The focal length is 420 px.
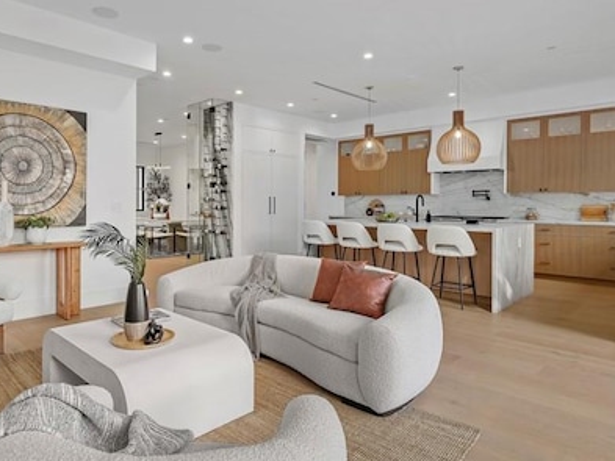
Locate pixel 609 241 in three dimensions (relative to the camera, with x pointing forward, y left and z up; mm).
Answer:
(6301, -4122, -121)

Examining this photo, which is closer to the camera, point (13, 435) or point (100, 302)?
point (13, 435)

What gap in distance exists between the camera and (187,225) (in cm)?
863

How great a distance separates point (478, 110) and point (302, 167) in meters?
3.22

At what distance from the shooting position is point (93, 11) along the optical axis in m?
3.52

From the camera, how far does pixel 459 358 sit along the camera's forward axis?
3364 mm

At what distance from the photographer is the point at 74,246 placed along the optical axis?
3.97 meters

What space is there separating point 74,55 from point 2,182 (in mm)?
1401

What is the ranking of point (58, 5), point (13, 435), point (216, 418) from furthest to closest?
point (58, 5) → point (216, 418) → point (13, 435)

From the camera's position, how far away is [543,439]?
7.48 ft

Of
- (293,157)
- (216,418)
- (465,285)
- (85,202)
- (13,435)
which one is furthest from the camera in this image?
(293,157)

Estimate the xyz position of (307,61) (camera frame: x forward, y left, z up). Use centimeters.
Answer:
(502, 2, 206)

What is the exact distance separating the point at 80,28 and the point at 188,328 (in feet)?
10.3

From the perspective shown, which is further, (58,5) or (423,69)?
(423,69)

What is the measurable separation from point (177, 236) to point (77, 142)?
5.83m

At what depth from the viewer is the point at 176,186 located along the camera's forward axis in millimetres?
11722

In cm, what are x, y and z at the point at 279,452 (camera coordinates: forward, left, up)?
(84, 6, -43)

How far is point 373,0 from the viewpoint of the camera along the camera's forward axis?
11.5 ft

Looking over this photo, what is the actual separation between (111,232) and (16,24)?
2370 millimetres

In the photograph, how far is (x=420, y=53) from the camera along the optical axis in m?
4.85

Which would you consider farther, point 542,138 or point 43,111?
point 542,138

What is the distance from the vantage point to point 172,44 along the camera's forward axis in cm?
429

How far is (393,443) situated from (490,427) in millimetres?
573
